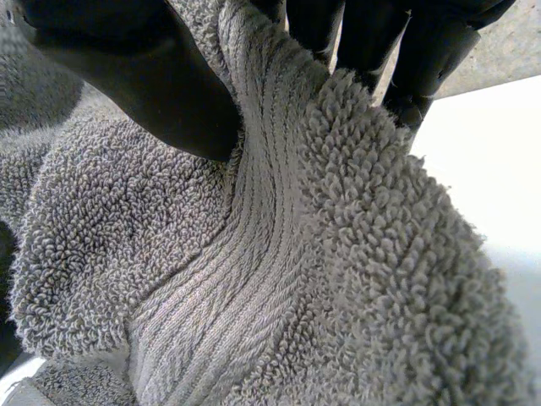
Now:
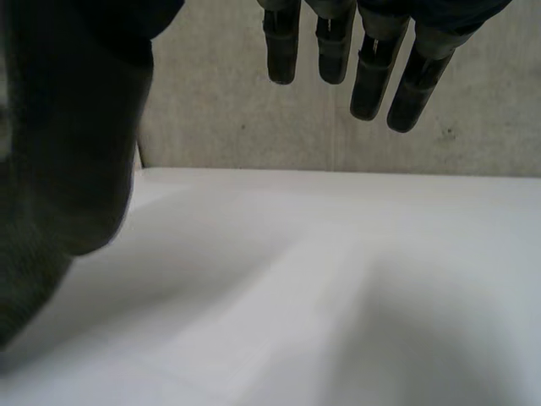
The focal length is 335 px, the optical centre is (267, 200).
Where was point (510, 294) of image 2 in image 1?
out of view
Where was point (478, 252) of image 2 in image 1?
out of view
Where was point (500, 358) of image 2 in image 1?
out of view
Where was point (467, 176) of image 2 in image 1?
out of view
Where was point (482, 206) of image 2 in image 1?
out of view
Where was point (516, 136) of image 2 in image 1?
out of view
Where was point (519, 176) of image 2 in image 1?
out of view
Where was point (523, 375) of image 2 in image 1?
out of view
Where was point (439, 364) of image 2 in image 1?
out of view
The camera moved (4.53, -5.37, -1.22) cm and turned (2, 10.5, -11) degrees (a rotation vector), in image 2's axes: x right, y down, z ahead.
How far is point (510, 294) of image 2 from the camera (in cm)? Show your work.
Same point in image 1: out of view, so can't triangulate
Depth ≈ 24.7 cm
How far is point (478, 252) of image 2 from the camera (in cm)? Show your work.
Same point in image 1: out of view, so can't triangulate
Depth ≈ 31.1 cm
